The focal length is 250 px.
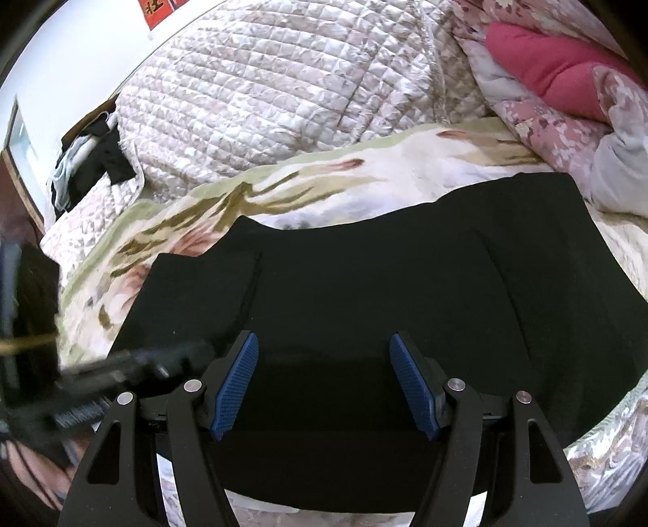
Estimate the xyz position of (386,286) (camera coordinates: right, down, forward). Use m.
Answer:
(0.037, 0.009, 0.141)

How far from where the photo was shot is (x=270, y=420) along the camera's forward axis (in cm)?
10.5

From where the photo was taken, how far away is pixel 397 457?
8.1 centimetres

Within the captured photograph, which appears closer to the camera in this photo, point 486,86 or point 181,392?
point 181,392

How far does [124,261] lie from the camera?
0.354m

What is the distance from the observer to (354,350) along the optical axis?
0.122 metres

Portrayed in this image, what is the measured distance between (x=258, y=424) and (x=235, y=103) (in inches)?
22.45

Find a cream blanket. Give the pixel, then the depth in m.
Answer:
[365,170], 0.307 m

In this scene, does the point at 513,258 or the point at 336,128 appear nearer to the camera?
the point at 513,258

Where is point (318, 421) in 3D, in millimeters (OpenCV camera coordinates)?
(-2, 70, 102)

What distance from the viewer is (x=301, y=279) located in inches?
6.75

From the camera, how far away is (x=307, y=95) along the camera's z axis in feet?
1.269

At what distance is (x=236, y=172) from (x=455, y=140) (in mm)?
450

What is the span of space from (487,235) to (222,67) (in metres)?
0.596

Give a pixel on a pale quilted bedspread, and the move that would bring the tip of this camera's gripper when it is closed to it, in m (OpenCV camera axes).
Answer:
[284,81], offset (-0.077, -0.414, 0.257)

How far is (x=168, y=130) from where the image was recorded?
1.524ft

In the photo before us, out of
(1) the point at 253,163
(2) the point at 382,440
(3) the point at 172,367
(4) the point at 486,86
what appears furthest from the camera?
(1) the point at 253,163

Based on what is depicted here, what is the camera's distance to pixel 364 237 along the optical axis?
7.03 inches

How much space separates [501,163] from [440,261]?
8.47 inches
